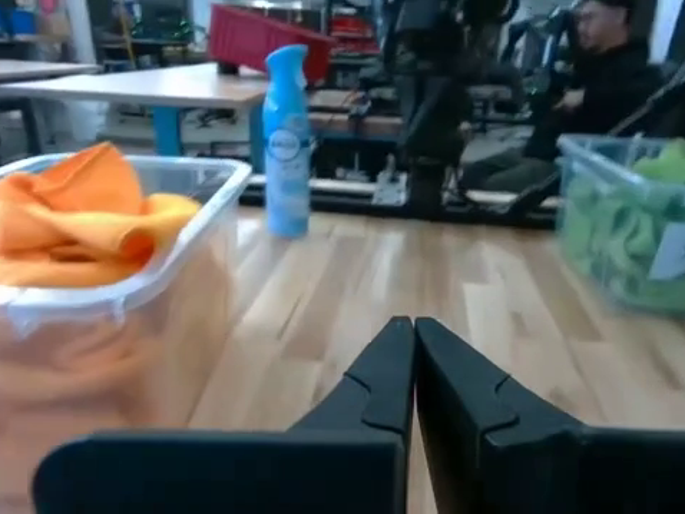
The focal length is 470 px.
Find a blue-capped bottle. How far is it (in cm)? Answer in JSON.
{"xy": [287, 128], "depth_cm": 58.3}
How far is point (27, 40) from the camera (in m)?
4.156
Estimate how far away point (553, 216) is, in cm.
72.2
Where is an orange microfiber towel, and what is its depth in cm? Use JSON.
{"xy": [60, 228], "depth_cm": 24.0}
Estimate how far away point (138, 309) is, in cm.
22.1
